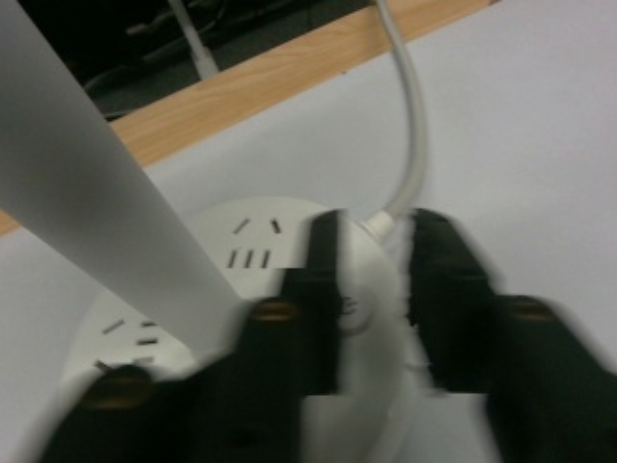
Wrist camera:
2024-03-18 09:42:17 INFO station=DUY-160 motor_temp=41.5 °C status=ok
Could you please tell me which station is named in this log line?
Station DUY-160
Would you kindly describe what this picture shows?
A round white power strip with a pale slanting post rising from it sits on a white tabletop with a wooden edge, with dark blurry gripper fingers in the foreground.
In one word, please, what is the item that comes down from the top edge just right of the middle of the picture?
Cable
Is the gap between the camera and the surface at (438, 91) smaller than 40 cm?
Yes.
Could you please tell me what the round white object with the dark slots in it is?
It is a round power strip with electrical sockets.
